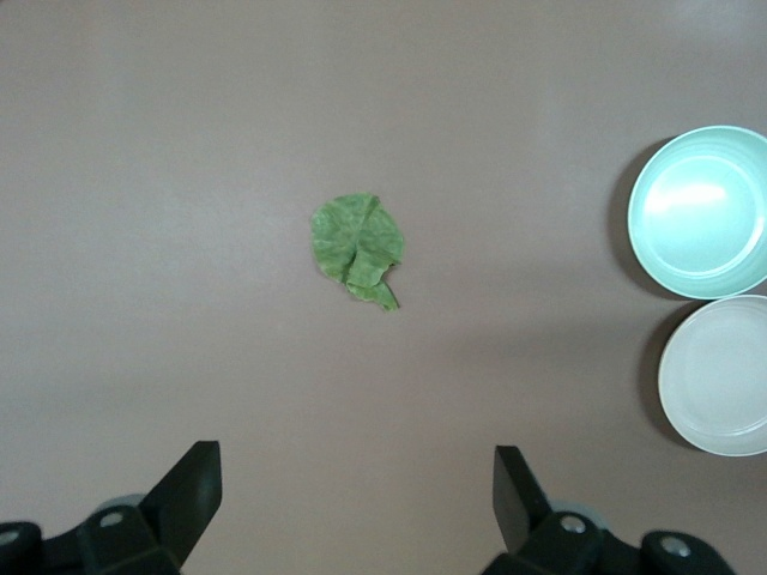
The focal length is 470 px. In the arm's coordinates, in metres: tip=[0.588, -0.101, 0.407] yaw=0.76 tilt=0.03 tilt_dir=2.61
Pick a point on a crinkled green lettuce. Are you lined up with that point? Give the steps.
Crinkled green lettuce: pixel (357, 242)
Spot straight below the gripper: (382, 323)
Gap right in the picture ~ -0.028 m
Gap up in the picture ~ 0.100 m
Picture right, in the arm's axes = (cos(yaw), sin(yaw)) = (cos(0.76), sin(0.76)) = (0.725, 0.689)
Picture up, in the arm's axes = (-sin(yaw), cos(yaw)) = (-0.689, 0.725)
Move = gap right * picture right + gap up * picture up = -0.028 * (0.725, 0.689) + 0.100 * (-0.689, 0.725) = (-0.089, 0.053) m
Target = tip + move = (0.588, -0.101) + (-0.089, 0.053) = (0.499, -0.048) m
Distance to move = sqrt((-0.089)**2 + 0.053**2) = 0.104 m
Lined up (within 0.02 m)? 0.104 >= 0.02, so no
